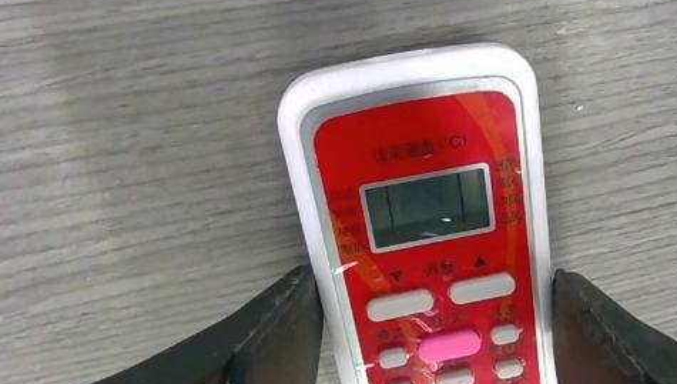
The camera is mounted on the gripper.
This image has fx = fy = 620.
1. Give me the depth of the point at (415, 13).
0.134 m
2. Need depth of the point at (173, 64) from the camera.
0.137 m
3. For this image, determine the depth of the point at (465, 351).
0.140 m
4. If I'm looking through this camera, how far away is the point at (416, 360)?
0.141 m
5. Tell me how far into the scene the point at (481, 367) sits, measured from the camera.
0.142 m
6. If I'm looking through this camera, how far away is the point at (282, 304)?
0.121 m
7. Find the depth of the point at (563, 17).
0.134 m
